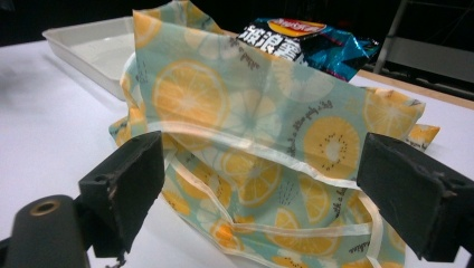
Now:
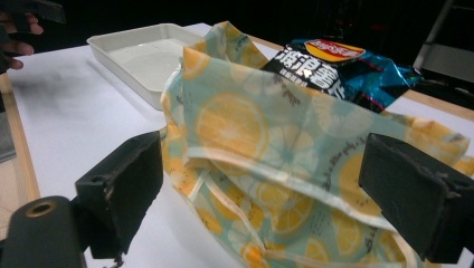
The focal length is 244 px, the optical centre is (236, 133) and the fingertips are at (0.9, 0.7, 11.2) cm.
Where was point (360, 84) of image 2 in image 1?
[323, 59]
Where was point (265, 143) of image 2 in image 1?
[226, 110]
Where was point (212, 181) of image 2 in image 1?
[179, 162]
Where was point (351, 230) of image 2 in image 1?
[320, 197]
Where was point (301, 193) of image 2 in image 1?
[266, 160]
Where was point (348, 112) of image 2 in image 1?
[308, 76]
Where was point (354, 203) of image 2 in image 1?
[320, 168]
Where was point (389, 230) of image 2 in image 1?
[355, 191]
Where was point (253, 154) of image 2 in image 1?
[214, 122]
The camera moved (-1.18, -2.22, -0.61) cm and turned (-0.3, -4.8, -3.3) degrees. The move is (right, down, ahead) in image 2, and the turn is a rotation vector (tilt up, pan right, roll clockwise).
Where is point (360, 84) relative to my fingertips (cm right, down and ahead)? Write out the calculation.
Match in image 1: (323, 59)
Lens distortion: small
Without the rotation = (323, 59) rotated by (0.3, 4.8, 3.3) degrees = (351, 61)
Shift in y = 61 − 84 = -23 px
Pixels from centre = 61 − 133 = -72 px
Depth = (focal length × move down − pixels from centre × move ahead) ÷ shift = (244 × (-2.22) − (-72) × (-0.61)) ÷ (-23) = (-541.68 − 43.92) ÷ (-23) = -585.6 ÷ (-23) = 25.5 cm
Right of the camera = (x − centre x) × depth ÷ focal length = (360 − 236) × 25.5 ÷ 244 = 13.0 cm
Down from the camera = (y − centre y) × depth ÷ focal length = (84 − 133) × 25.5 ÷ 244 = -5.1 cm
Offset = (right, down, depth) − fingertips = (13.0, -5.1, 25.5) − (0.9, 0.7, 11.2) = (12.1, -5.8, 14.3) cm
Between the fingers? no
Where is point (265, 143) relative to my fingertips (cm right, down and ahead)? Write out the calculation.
Match in image 1: (226, 110)
Lens distortion: small
Without the rotation = (226, 110) rotated by (0.3, 4.8, 3.3) degrees = (248, 109)
Shift in y = 109 − 143 = -34 px
Pixels from centre = 109 − 133 = -24 px
Depth = (focal length × move down − pixels from centre × move ahead) ÷ shift = (244 × (-2.22) − (-24) × (-0.61)) ÷ (-34) = (-541.68 − 14.64) ÷ (-34) = -556.32 ÷ (-34) = 16.4 cm
Right of the camera = (x − centre x) × depth ÷ focal length = (265 − 236) × 16.4 ÷ 244 = 1.9 cm
Down from the camera = (y − centre y) × depth ÷ focal length = (143 − 133) × 16.4 ÷ 244 = 0.7 cm
Offset = (right, down, depth) − fingertips = (1.9, 0.7, 16.4) − (0.9, 0.7, 11.2) = (1.0, 0.0, 5.2) cm
Between the fingers? no
